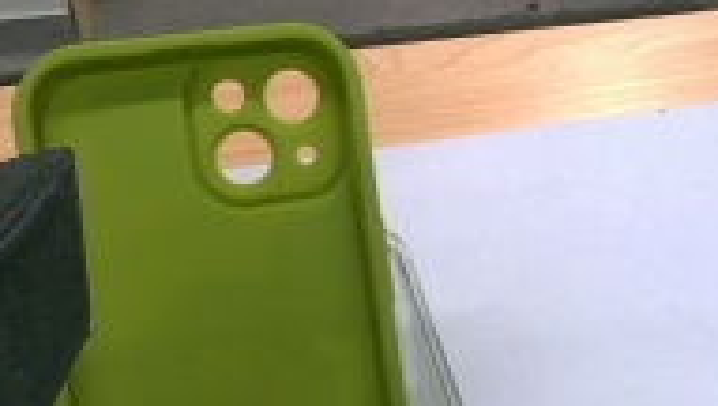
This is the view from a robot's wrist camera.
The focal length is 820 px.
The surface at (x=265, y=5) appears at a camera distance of 156.4cm.
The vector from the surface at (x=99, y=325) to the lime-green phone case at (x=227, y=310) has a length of 2.8cm.
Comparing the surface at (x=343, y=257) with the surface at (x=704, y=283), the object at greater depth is the surface at (x=704, y=283).
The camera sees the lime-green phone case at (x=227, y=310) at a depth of 18.4cm.
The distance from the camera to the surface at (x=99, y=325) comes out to 17.9cm.
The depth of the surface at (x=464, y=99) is 38.5cm.
